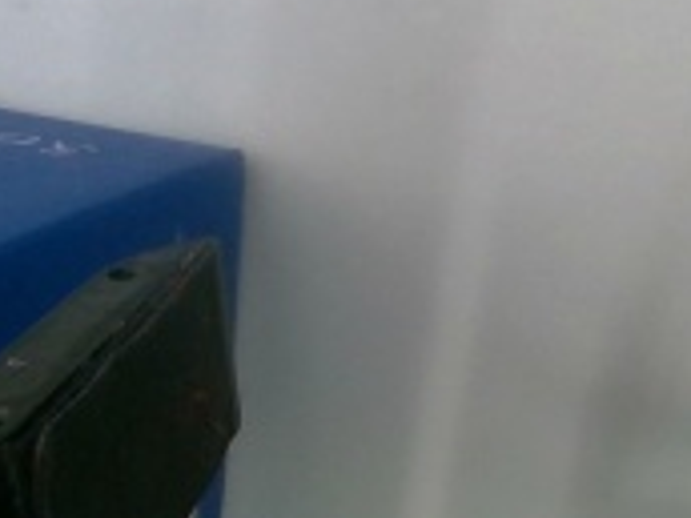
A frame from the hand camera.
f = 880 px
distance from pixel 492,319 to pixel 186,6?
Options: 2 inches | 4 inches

4 inches

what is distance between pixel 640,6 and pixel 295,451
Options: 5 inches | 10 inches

5 inches

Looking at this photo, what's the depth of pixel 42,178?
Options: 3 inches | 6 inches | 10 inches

6 inches

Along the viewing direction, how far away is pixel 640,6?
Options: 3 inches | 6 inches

6 inches

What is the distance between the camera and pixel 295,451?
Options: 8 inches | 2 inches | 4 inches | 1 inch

8 inches

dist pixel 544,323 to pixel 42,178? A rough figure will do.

4 inches

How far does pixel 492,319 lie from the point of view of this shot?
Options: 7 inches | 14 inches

7 inches

